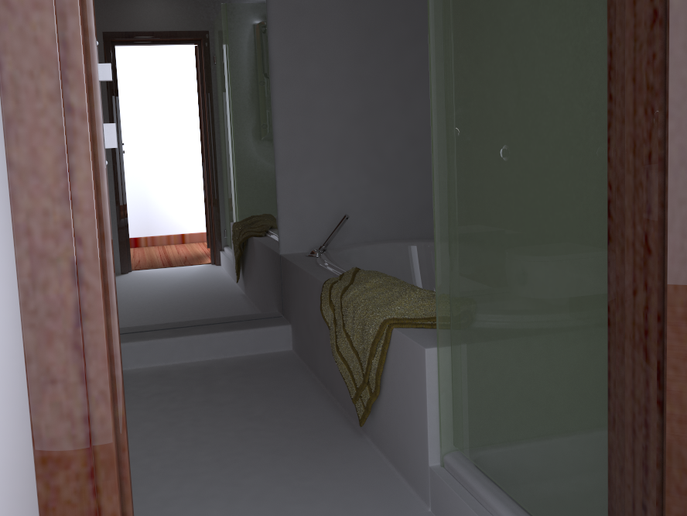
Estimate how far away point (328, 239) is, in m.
3.357
